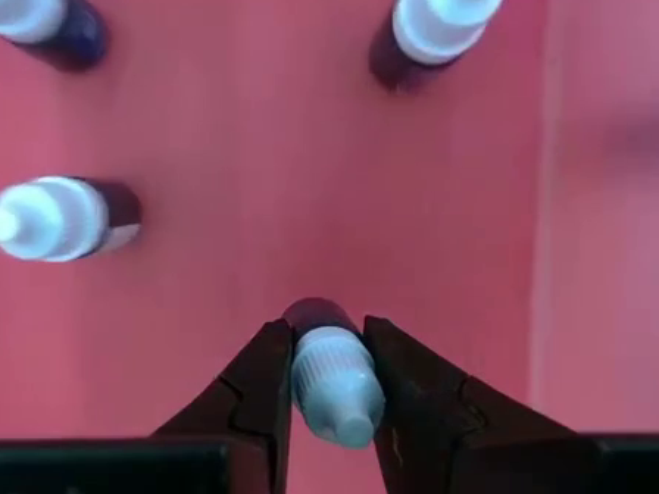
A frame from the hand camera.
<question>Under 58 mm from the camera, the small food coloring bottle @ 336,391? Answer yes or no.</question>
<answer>No.</answer>
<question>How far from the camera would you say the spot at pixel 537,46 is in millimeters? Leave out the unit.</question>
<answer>128</answer>
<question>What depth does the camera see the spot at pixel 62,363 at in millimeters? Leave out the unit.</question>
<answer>127</answer>
